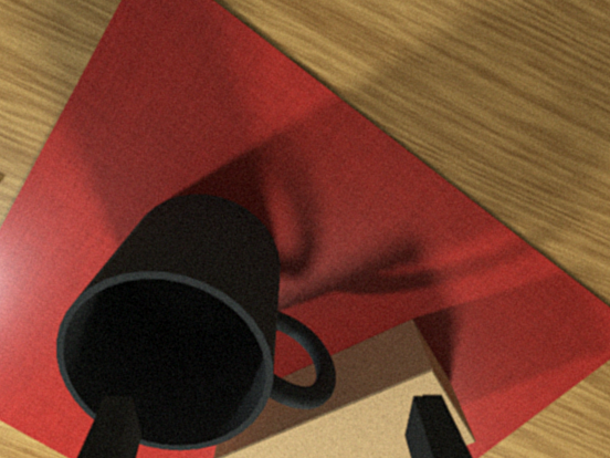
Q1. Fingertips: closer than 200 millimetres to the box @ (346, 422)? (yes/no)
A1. yes

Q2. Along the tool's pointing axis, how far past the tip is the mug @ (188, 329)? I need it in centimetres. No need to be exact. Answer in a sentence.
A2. The forward distance from the fingertips along the gripper's pointing direction to the mug @ (188, 329) is 13 centimetres.

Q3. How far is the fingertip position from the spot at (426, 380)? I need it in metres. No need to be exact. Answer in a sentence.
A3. The distance from the fingertips to the spot at (426, 380) is 0.15 metres.

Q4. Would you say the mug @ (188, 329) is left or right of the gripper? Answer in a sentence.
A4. The side of the gripper that the mug @ (188, 329) is on is the left.

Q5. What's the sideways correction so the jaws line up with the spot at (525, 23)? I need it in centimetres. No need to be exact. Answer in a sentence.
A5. With respect to the gripper tips, the lateral displacement of the spot at (525, 23) is 12 centimetres to the right.

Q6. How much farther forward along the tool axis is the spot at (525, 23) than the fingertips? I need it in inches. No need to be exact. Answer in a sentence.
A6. For the fingertips to be even with the spot at (525, 23), the arm must advance 6 inches.

